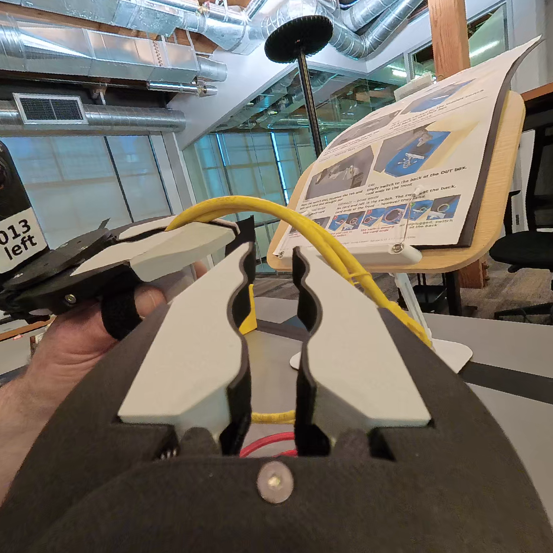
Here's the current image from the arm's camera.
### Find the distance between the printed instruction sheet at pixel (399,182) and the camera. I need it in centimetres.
38.1

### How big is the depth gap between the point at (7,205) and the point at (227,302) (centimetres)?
9.2

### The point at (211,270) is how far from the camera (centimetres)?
11.0

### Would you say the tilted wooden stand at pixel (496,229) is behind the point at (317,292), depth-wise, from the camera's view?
Yes.

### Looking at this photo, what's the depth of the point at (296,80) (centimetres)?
452.6

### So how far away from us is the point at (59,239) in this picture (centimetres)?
431.1

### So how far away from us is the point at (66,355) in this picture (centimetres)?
19.0

